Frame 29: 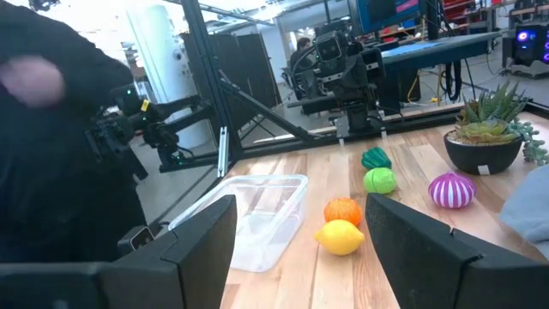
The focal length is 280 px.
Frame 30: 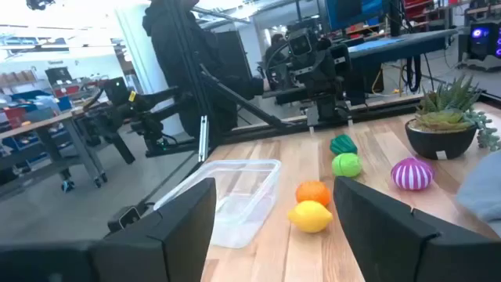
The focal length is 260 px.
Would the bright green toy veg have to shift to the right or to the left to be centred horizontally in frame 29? left
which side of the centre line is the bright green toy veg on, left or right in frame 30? right
